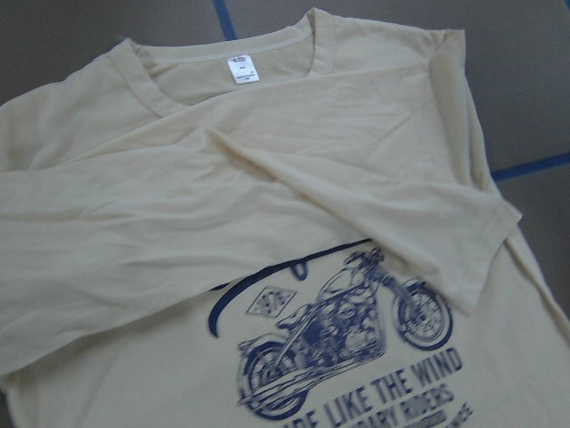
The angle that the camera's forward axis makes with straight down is 20 degrees.
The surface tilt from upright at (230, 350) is 89 degrees.
